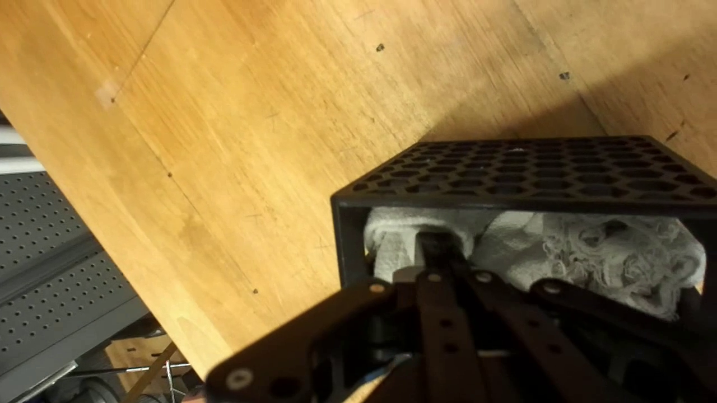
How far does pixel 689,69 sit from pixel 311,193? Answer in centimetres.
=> 25 centimetres
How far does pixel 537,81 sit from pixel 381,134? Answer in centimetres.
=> 10 centimetres
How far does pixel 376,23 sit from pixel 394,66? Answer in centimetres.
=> 3 centimetres
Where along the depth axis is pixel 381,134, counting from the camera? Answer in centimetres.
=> 29 centimetres
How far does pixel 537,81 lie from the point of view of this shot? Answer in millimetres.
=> 244 millimetres
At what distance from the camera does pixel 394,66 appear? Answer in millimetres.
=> 274 millimetres
